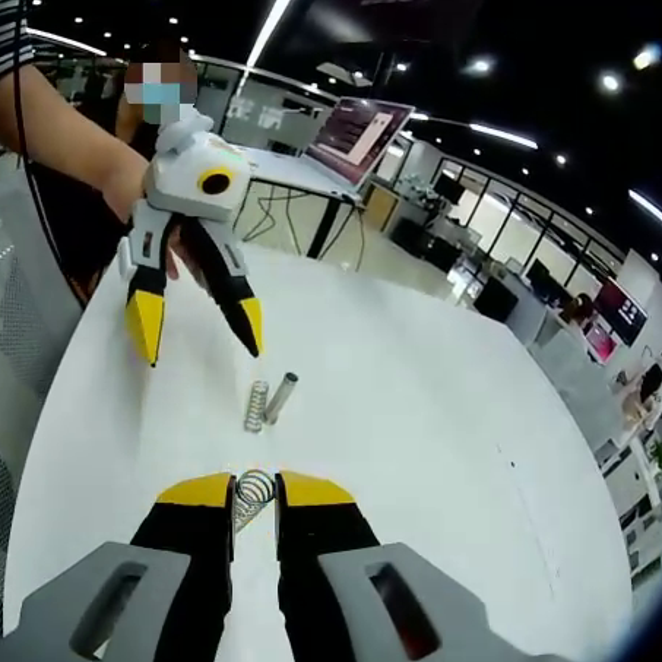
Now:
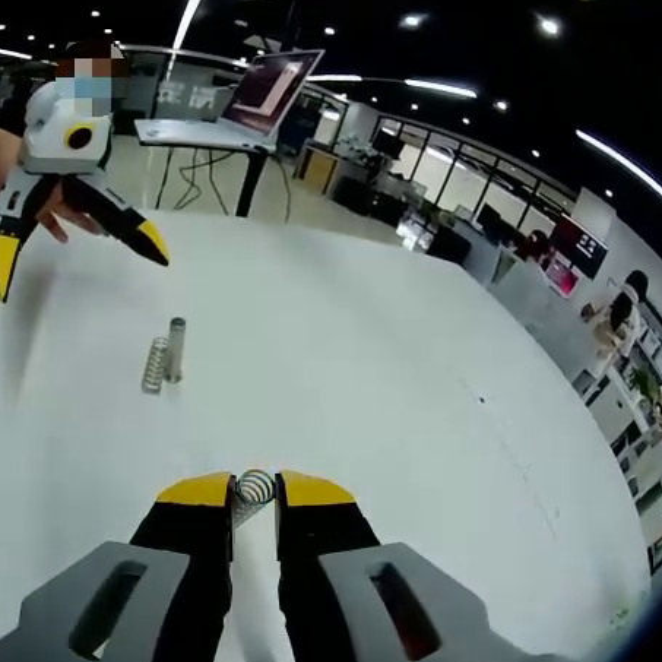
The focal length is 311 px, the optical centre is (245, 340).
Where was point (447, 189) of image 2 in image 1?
[501, 239]
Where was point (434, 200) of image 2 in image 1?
[487, 250]
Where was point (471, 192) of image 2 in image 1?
[523, 244]
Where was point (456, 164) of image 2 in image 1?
[512, 214]
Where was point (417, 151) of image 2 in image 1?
[475, 197]
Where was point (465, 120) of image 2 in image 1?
[524, 170]
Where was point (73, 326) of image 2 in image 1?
[175, 356]
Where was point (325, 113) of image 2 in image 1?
[390, 148]
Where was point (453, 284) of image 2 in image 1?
[500, 346]
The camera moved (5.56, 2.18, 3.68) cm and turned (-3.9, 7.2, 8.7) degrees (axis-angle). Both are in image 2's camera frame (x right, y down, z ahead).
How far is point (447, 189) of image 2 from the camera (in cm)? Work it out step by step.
In image 1: (501, 239)
Lens distortion: too large to triangulate
Estimated depth ≈ 434.9 cm
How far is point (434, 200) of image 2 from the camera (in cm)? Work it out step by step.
In image 1: (487, 250)
Lens distortion: too large to triangulate
Estimated depth ≈ 459.7 cm
